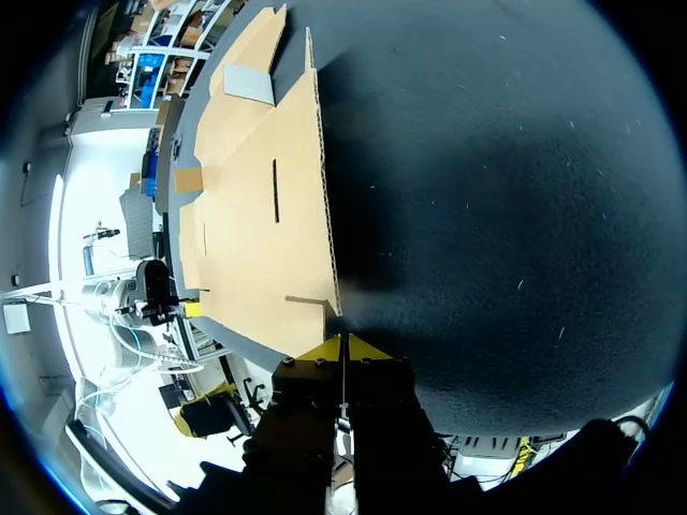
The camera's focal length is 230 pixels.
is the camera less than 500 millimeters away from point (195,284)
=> yes
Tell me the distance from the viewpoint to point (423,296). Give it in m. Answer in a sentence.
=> From where the picture was taken, point (423,296) is about 0.084 meters away.
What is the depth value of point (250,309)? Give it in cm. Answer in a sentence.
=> The estimated depth of point (250,309) from the camera is 16.6 centimeters.
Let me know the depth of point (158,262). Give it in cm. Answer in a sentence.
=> The camera sees point (158,262) at a depth of 30.3 centimeters.
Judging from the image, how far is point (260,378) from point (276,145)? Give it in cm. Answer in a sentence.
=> Point (276,145) lies at a distance from point (260,378) of about 251.5 centimeters.
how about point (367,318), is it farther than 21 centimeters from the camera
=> no
